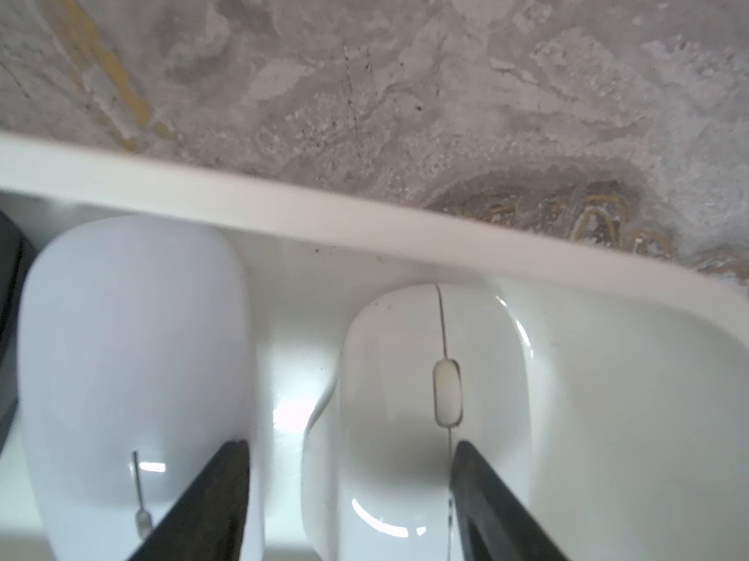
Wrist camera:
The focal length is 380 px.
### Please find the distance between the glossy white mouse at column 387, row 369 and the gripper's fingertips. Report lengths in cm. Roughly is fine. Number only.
2

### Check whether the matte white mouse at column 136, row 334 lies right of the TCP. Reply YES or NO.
NO

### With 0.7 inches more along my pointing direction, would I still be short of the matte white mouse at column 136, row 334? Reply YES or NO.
NO

